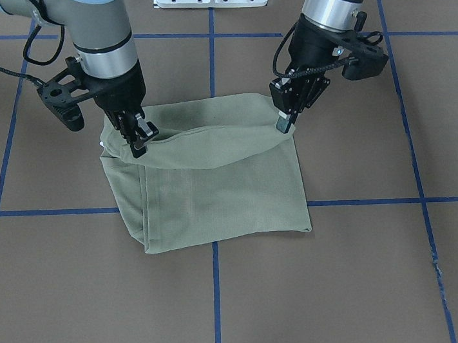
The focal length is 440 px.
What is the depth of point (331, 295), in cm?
77.7
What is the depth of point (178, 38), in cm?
99.0
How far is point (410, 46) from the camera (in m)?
1.013
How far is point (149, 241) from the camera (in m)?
0.795
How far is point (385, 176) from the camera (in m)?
0.876
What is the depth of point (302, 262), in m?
0.796
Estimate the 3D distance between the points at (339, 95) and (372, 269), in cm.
36.7
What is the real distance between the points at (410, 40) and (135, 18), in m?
0.629
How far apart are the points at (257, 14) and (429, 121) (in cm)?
44.8
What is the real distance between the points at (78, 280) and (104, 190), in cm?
16.6
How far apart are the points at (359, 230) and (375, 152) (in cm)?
16.7
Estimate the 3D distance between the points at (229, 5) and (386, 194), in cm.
54.7
